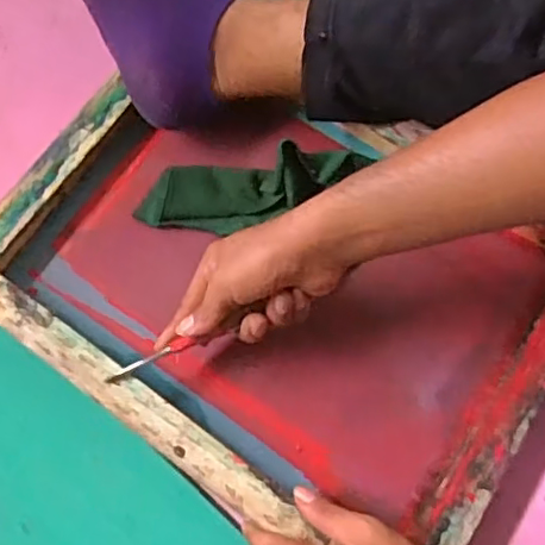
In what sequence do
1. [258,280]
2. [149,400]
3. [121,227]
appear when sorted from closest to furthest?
[258,280] → [149,400] → [121,227]

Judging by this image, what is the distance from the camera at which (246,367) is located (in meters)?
0.606

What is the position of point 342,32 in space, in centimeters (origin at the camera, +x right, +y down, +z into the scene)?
(5.6, -19.4, 56.6)

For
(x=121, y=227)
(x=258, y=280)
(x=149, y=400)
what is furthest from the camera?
(x=121, y=227)

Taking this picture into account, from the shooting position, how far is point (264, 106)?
0.624m

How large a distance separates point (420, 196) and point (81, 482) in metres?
0.351

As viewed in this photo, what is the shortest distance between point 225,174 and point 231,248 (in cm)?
13.3

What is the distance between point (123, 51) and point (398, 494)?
43.1 centimetres

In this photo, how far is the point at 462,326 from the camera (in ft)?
1.981

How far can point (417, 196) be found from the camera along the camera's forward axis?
18.93 inches

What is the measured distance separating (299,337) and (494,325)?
0.159 meters

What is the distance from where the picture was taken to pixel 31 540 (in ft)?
1.850

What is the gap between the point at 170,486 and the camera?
1.949 feet

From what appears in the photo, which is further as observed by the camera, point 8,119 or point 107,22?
point 8,119

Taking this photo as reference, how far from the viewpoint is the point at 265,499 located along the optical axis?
22.05 inches

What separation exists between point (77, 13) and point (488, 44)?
39.7cm

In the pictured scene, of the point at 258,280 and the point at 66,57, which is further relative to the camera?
the point at 66,57

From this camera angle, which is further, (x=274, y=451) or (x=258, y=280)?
(x=274, y=451)

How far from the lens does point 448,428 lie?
592 mm

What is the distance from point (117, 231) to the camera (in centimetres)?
63.3

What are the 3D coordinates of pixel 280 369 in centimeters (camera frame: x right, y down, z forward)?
(0.6, 8.0, 60.7)

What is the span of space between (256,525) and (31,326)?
236mm

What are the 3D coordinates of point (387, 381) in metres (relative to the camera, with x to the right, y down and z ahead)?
(0.093, 0.088, 0.606)
